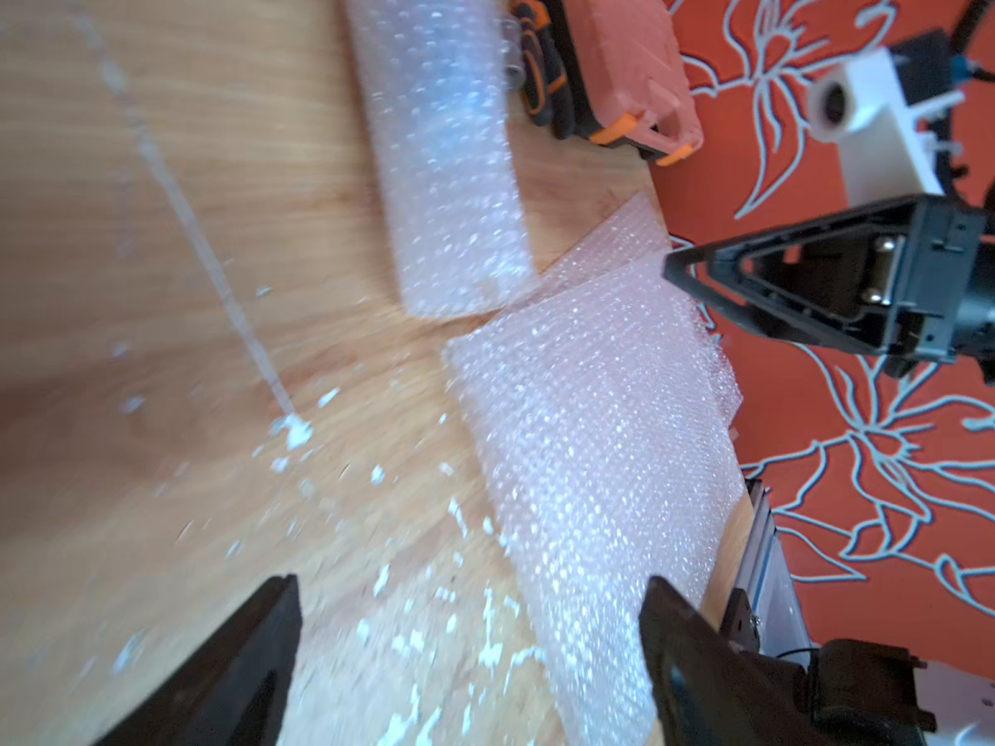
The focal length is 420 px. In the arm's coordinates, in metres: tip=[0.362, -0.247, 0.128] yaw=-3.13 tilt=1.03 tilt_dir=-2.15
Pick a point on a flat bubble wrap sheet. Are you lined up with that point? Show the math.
Flat bubble wrap sheet: pixel (597, 452)
Where the gripper would land if lowered straight down: (294, 560)
Gap right in the picture ≈ 0.230 m
Gap up in the picture ≈ 0.057 m
Picture right, in the arm's axes = (cos(yaw), sin(yaw)) = (cos(-3.13), sin(-3.13)) = (-1.000, -0.012)
Picture up, in the arm's axes = (-sin(yaw), cos(yaw)) = (0.012, -1.000)
Move = gap right × picture right + gap up × picture up = 0.230 × (-1.000, -0.012) + 0.057 × (0.012, -1.000) = (-0.229, -0.060) m
New position = tip + move = (0.362, -0.247) + (-0.229, -0.060) = (0.133, -0.307) m
Distance to move = √((-0.229)² + (-0.060)²) = 0.237 m
Lined up (within 0.02 m)? 0.237 ≥ 0.02, so no
